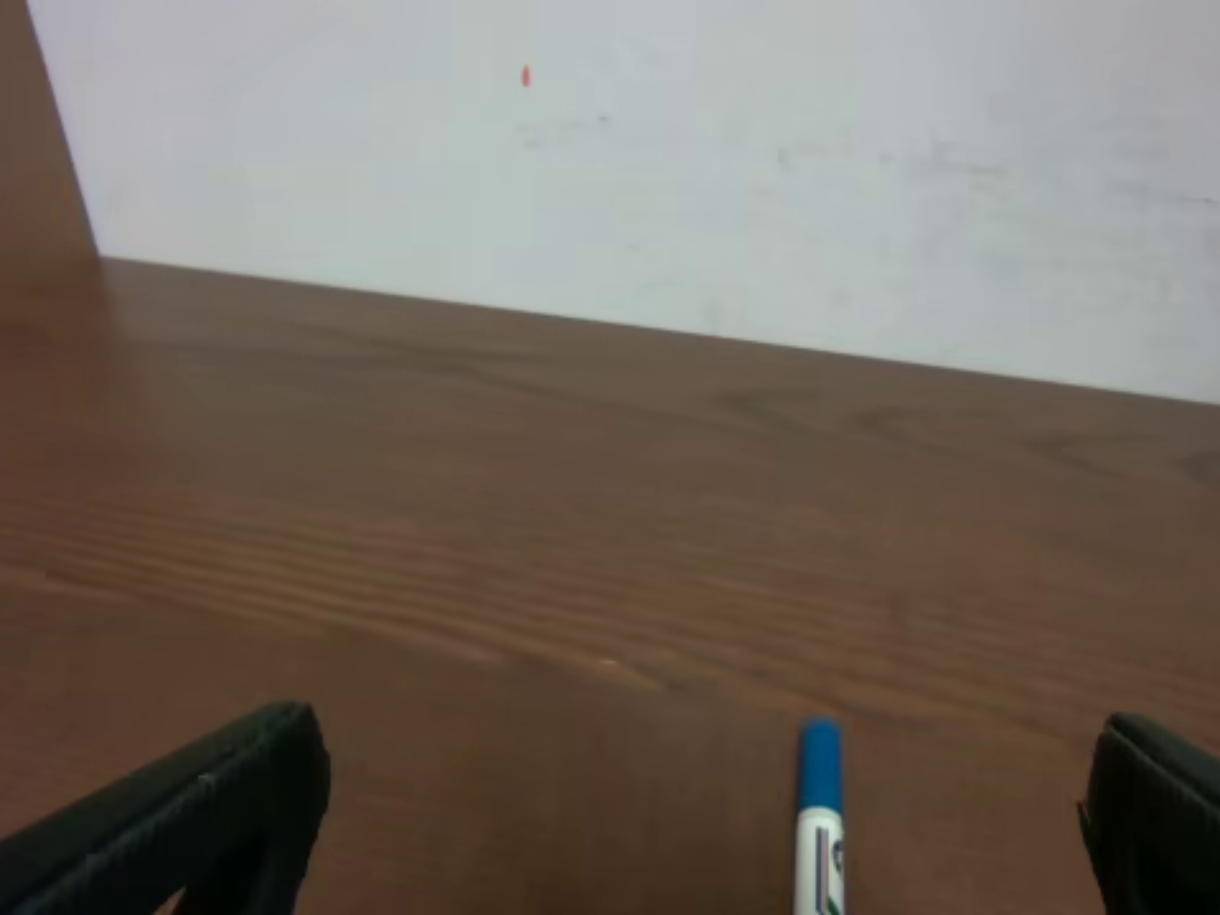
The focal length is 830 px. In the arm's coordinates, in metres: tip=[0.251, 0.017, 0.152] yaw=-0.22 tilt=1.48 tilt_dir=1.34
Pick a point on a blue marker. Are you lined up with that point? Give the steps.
Blue marker: pixel (824, 738)
Going straight down, the gripper lands: below the picture
Error right in the picture ≈ 0.058 m
Error up in the picture ≈ 0.134 m
Picture right, in the arm's axes = (cos(yaw), sin(yaw)) = (cos(-0.22), sin(-0.22)) = (0.976, -0.218)
Picture up, in the arm's axes = (-sin(yaw), cos(yaw)) = (0.218, 0.976)
Move = error right × picture right + error up × picture up = 0.058 × (0.976, -0.218) + 0.134 × (0.218, 0.976) = (0.086, 0.118) m
Goal = tip + move = (0.251, 0.017) + (0.086, 0.118) = (0.337, 0.135) m
Distance to move = √(0.086² + 0.118²) = 0.146 m
Lined up (within 0.02 m)? 0.146 ≥ 0.02, so no
